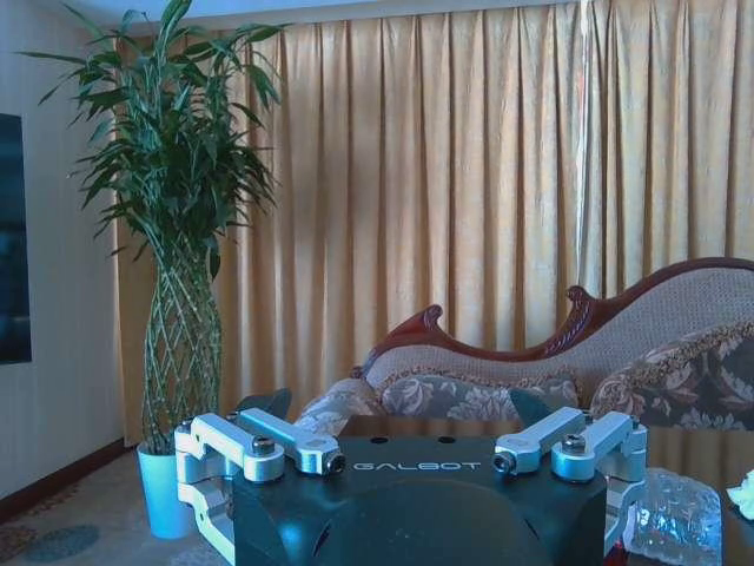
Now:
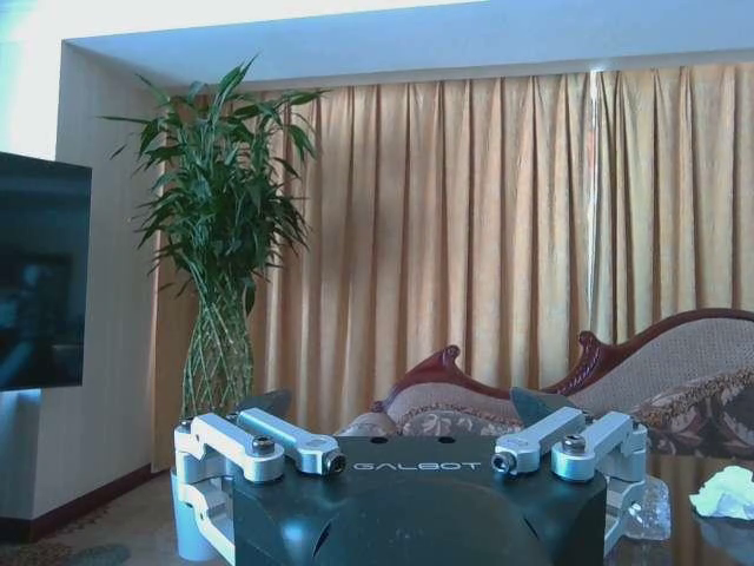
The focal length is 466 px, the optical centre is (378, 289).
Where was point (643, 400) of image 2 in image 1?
[636, 356]
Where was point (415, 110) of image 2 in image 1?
[389, 48]
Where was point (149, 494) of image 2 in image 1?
[121, 470]
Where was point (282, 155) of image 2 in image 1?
[243, 101]
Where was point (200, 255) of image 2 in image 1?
[154, 214]
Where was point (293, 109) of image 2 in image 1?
[255, 47]
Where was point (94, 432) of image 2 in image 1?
[56, 408]
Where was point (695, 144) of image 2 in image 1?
[692, 81]
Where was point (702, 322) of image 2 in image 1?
[698, 273]
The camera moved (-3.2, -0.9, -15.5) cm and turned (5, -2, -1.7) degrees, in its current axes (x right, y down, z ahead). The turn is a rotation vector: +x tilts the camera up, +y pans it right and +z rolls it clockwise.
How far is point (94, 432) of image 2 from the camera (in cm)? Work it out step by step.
Match in image 1: (56, 408)
Lens distortion: small
Corrected for the turn = (56, 408) rotated by (-5, 2, 1.7) degrees = (68, 440)
Parallax in x = 68 - 94 = -26 px
Pixels from centre = 68 - 378 = -310 px
Depth = (focal length * move right - pixels from centre * move ahead) / parallax = (466 * (-3.2) - (-310) * (-15.5)) / (-26) = (-1491.2 - 4805) / (-26) = -6296.2 / (-26) = 242.2 cm
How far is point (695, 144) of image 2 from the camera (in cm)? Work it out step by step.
Match in image 1: (692, 81)
Lens distortion: small
Corrected for the turn = (692, 81) rotated by (-5, 2, 1.7) degrees = (710, 133)
Parallax in x = 710 - 695 = 15 px
Pixels from centre = 710 - 378 = 332 px
Depth = (focal length * move right - pixels from centre * move ahead) / parallax = (466 * (-3.2) - 332 * (-15.5)) / 15 = (-1491.2 - (-5146)) / 15 = 3654.8 / 15 = 243.7 cm
